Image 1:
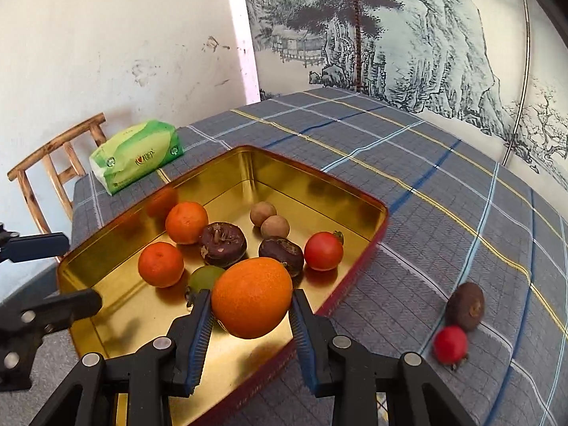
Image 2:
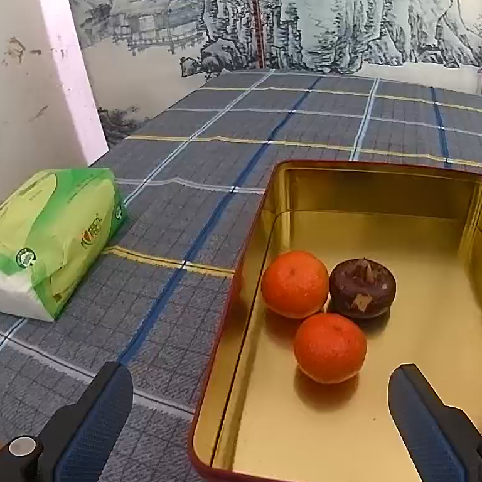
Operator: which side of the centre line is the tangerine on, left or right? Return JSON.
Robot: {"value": "right"}
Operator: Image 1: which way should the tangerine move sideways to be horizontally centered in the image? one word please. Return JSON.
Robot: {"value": "right"}
